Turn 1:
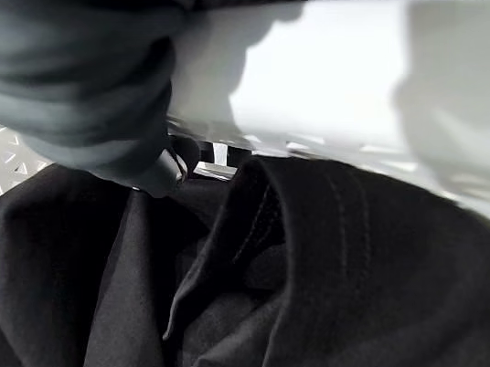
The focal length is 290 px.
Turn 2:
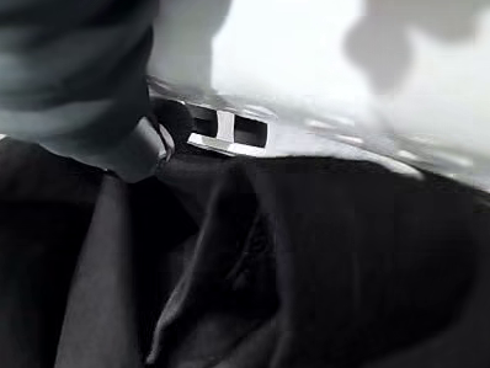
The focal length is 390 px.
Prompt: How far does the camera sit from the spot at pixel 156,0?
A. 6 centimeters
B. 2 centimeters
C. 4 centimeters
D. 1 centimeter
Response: A

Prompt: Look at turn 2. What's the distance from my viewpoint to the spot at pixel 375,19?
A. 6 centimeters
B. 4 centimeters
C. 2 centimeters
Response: A

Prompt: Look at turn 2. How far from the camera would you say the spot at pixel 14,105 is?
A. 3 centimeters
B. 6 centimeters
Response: B

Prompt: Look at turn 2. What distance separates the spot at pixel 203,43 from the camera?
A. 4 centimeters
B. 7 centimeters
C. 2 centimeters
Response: B

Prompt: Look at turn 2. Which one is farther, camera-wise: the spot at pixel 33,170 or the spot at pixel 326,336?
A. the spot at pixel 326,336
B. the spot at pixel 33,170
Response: B

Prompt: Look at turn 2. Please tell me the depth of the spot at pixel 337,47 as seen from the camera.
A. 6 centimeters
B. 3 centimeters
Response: A

